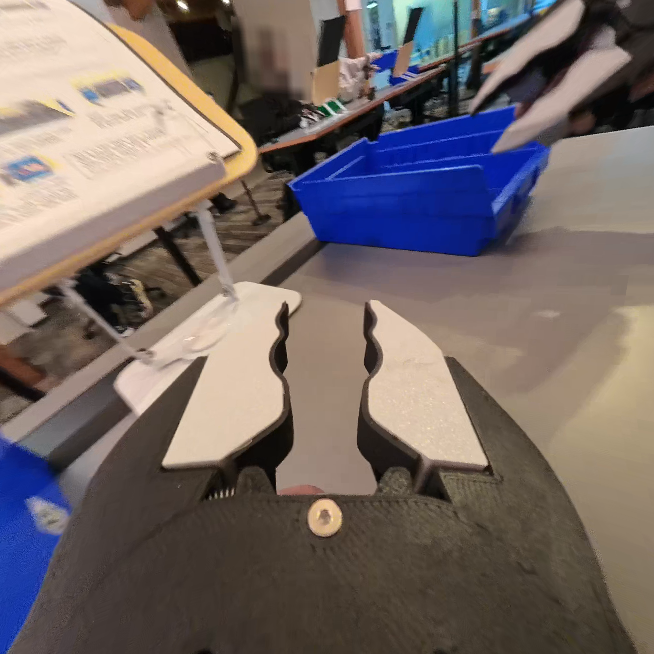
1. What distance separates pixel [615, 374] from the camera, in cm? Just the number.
18.2
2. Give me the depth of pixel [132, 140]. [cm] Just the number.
25.9
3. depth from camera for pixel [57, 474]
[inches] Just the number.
10.6
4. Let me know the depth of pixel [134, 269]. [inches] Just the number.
133.2
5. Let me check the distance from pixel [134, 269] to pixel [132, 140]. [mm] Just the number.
3855
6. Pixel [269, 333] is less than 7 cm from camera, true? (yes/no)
no
